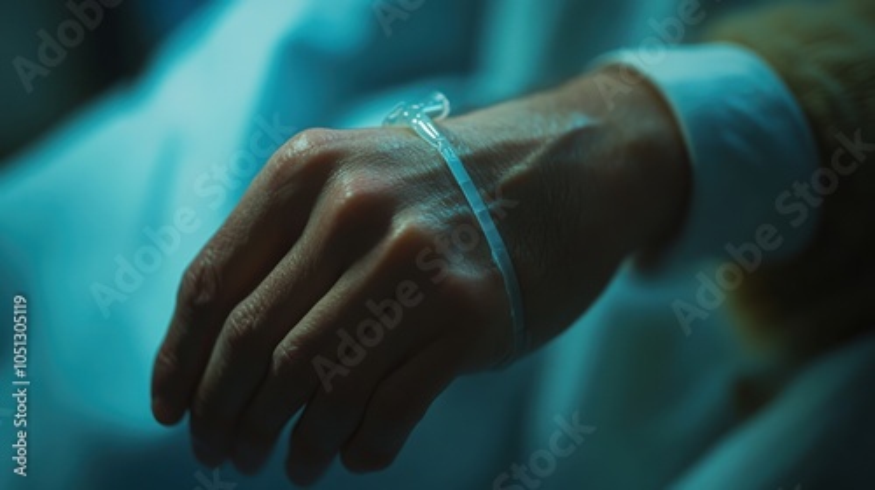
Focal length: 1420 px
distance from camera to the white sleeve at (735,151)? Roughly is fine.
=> Approx. 43 cm.
